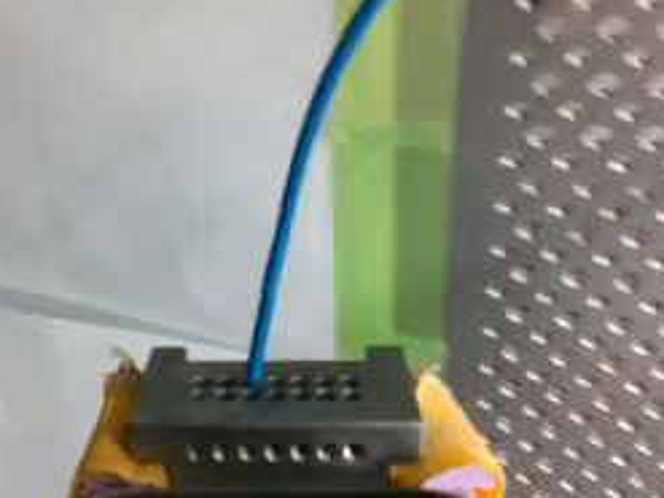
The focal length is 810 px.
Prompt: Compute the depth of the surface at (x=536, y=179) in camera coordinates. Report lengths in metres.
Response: approximately 0.333 m

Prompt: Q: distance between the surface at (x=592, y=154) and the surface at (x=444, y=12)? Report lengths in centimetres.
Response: approximately 7.8 cm

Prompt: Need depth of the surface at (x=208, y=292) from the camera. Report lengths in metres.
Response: approximately 0.405 m

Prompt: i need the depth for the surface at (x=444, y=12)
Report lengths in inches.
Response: approximately 12.5 in

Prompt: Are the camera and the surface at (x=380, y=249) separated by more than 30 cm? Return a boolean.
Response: true

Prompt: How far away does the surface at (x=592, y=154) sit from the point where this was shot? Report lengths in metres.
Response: approximately 0.323 m

